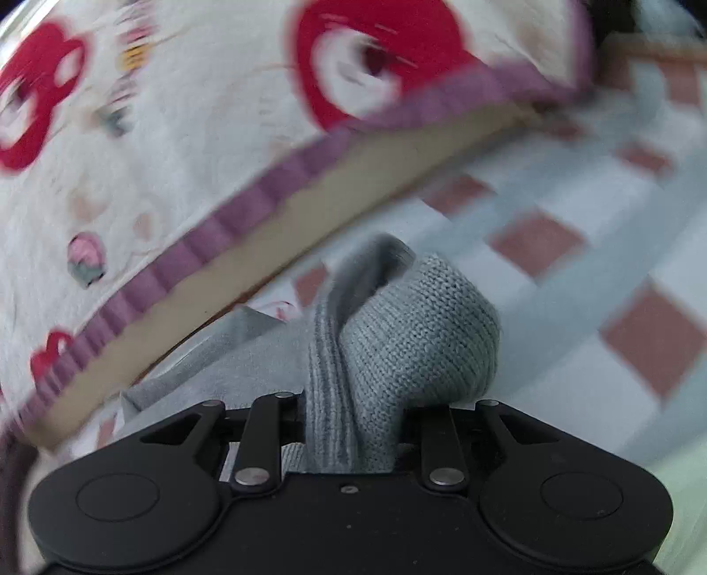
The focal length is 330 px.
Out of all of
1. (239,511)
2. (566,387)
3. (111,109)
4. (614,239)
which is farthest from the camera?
(111,109)

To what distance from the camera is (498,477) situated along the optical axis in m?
0.054

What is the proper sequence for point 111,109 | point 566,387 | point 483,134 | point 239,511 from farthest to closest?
point 483,134, point 111,109, point 566,387, point 239,511

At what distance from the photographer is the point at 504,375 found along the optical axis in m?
0.197

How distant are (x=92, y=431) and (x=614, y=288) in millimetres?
768

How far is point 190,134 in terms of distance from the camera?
305mm

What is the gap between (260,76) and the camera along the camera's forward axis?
291 mm

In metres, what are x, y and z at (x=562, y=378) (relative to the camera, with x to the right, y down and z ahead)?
(0.131, 0.045, 0.172)

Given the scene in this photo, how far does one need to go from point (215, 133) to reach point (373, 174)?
0.198 metres

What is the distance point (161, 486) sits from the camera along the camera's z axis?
48mm

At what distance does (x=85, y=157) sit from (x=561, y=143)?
62.7 cm

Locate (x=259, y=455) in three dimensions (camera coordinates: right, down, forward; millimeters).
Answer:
(-20, 32, 64)

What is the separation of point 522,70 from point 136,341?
2.039ft

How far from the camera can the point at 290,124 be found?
12.97 inches

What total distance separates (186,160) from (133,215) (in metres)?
0.097

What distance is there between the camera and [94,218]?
31.7 cm

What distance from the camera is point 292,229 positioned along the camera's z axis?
40.0 cm

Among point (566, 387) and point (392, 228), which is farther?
point (392, 228)

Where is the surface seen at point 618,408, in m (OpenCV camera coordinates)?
(0.154, 0.059, 0.138)

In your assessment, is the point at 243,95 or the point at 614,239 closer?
the point at 614,239

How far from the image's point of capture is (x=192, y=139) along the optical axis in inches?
12.16

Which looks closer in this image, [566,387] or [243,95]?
[566,387]

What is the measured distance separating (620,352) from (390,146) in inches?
13.14
